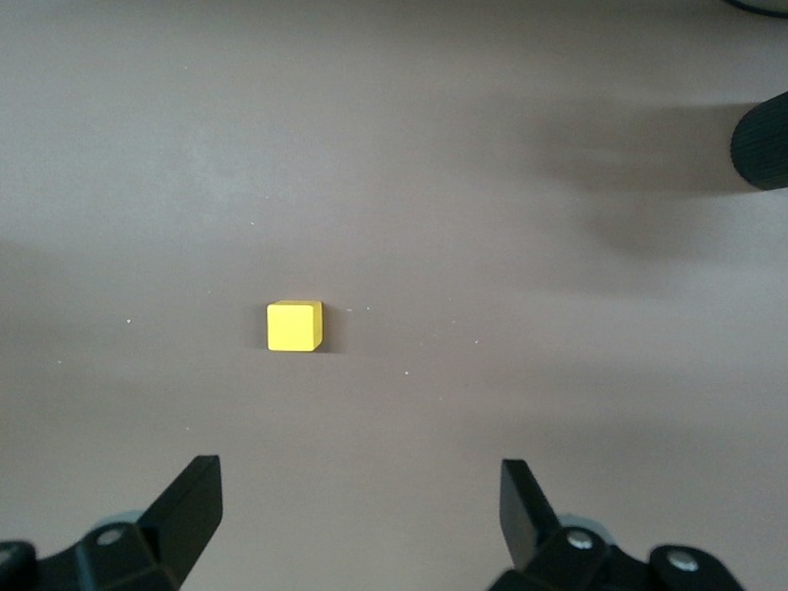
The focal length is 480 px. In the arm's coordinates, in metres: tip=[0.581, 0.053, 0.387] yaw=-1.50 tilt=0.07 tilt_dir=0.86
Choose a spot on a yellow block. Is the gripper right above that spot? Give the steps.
Yellow block: pixel (293, 320)
Where the gripper would land: (402, 326)
Offset right in the image ≈ -0.113 m
Offset up in the image ≈ 0.014 m
Image right, in the arm's axes = (cos(yaw), sin(yaw)) = (cos(-1.50), sin(-1.50)) = (0.071, -0.997)
Image up, in the arm's axes = (-sin(yaw), cos(yaw)) = (0.997, 0.071)
Move = offset right × image right + offset up × image up = -0.113 × (0.071, -0.997) + 0.014 × (0.997, 0.071) = (0.006, 0.114) m
Goal = tip + move = (0.581, 0.053) + (0.006, 0.114) = (0.587, 0.167) m
Length of the move = √(0.006² + 0.114²) = 0.114 m
Lined up (within 0.02 m)? 0.114 ≥ 0.02, so no
